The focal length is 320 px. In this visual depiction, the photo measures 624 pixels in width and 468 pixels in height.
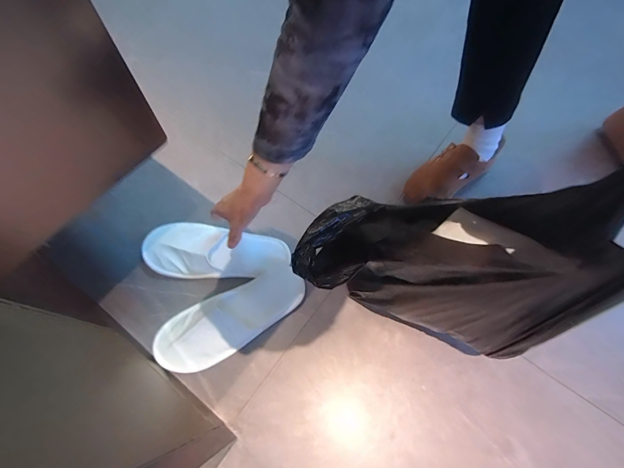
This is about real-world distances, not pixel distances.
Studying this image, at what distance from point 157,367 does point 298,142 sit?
0.459 meters

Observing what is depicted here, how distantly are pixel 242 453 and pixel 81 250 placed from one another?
457 mm

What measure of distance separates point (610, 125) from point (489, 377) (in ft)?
2.273

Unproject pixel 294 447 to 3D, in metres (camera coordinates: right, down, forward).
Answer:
(-0.029, 0.349, 0.524)

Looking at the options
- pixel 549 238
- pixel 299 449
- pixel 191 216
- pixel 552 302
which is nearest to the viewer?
pixel 552 302

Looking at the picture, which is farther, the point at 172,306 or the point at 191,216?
the point at 191,216

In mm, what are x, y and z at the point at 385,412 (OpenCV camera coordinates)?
(127, 308, 552)

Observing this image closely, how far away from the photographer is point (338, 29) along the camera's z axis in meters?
0.276

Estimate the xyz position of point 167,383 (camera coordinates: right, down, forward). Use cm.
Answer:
(-24.7, 25.7, 55.0)

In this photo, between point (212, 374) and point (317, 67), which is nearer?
point (317, 67)

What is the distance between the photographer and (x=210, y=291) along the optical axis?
0.623m

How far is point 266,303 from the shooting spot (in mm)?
592

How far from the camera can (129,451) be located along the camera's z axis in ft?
1.582

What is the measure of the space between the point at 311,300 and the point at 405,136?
0.475 meters

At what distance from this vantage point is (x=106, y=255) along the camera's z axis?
61.8 cm

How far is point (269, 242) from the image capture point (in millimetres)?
660

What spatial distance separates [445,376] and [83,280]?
682 mm

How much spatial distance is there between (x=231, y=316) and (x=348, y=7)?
0.486 metres

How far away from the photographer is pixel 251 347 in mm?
575

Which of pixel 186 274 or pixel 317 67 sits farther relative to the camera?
pixel 186 274

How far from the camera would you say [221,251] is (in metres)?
0.618

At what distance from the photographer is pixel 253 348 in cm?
57.4

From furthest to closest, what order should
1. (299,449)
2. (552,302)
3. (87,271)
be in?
(87,271) → (299,449) → (552,302)
